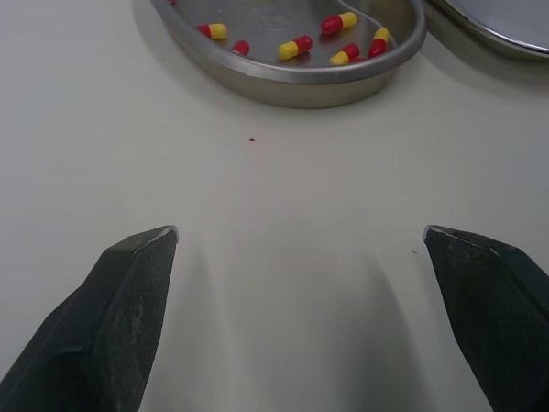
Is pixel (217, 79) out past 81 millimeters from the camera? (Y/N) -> Y
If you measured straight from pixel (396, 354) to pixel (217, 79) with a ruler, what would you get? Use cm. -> Roughly 13.1 centimeters in a straight line.
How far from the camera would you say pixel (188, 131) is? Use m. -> Close to 0.152 meters.
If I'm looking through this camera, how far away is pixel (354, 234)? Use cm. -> Its depth is about 12.9 centimeters.
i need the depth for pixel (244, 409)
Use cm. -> Its depth is about 9.9 centimeters.
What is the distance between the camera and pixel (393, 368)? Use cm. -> It's 10.6 centimeters away.
